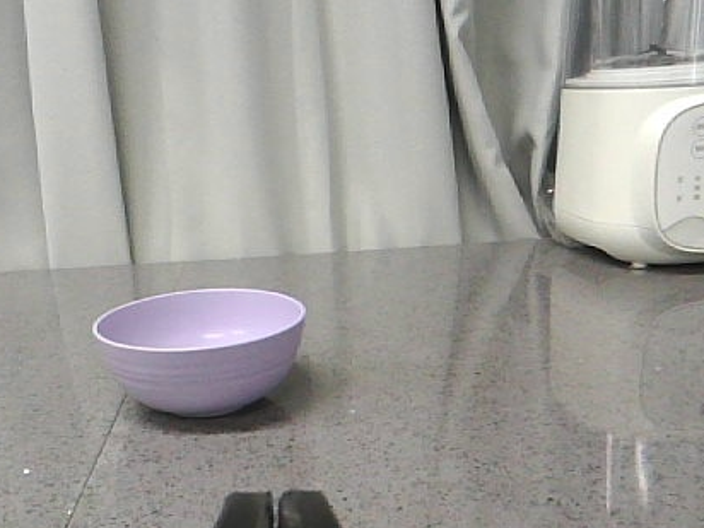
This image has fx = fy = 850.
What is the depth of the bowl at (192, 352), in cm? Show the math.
Real size ≈ 11.6 cm
Endpoints: (101, 352), (296, 352)
Size in pixels = 296 - 101 = 195 px
Depth = focal length × real size / size in pixels = 850 × 11.6 / 195 = 50.6 cm
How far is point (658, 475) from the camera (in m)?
0.427
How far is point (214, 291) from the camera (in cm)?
59.8
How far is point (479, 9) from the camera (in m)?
0.935
